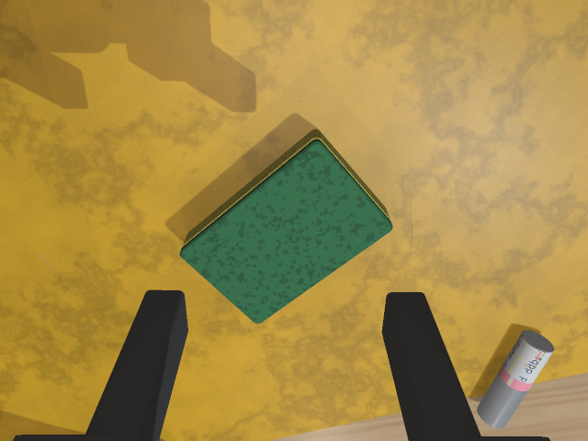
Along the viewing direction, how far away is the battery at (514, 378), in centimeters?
about 32.6 cm
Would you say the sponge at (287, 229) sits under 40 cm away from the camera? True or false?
true
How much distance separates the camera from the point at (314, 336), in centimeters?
about 33.5 cm
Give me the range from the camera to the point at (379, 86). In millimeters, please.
about 261 mm
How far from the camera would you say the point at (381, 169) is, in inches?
about 11.1 in
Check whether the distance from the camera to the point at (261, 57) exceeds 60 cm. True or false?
false
